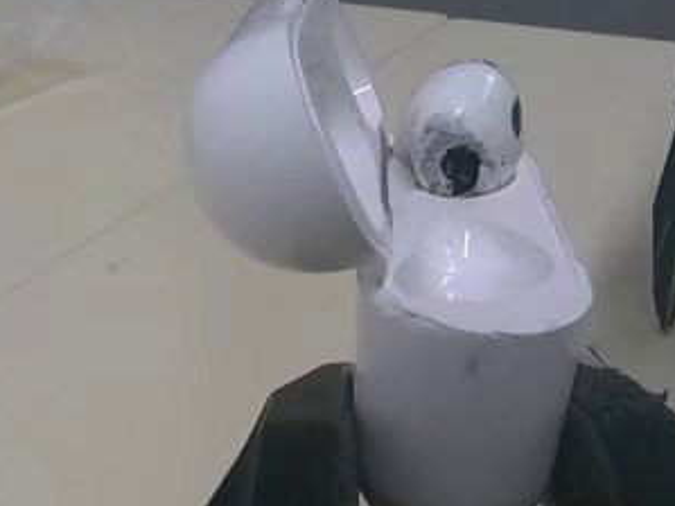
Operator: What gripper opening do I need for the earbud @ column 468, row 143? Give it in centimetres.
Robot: 1.0 cm
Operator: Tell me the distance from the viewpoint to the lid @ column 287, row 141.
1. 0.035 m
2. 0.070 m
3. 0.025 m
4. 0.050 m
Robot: 2
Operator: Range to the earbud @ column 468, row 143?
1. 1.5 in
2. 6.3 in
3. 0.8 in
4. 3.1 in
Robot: 4
